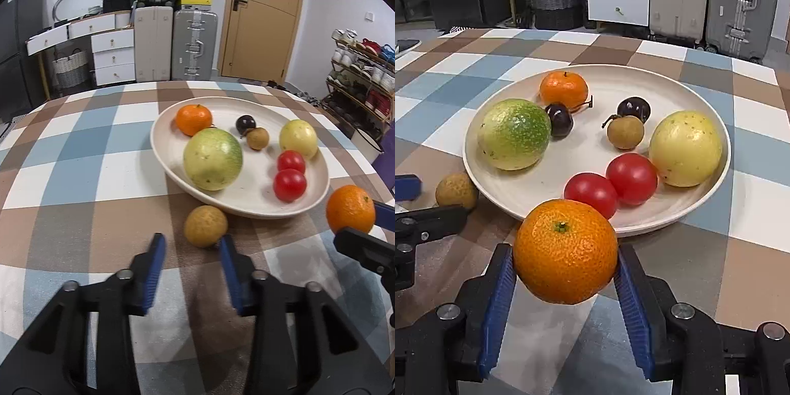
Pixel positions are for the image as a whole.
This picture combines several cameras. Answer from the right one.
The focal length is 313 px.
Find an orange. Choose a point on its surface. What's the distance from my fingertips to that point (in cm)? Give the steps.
Where the fingertips would meet: pixel (566, 263), depth ≈ 12.9 cm
Orange: pixel (566, 251), depth ≈ 11.1 cm
Forward = object depth − fingertip depth = 11.1 − 12.9 = -1.8 cm
Right of the fingertips ≈ 0.0 cm
Down from the fingertips ≈ -1.0 cm
Total distance = √(forward² + right² + down²) = √((-1.8)² + 0.0² + (-1.0)²) = 2.1 cm
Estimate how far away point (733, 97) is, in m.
0.335
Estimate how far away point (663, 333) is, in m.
0.071
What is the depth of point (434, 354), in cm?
6.0
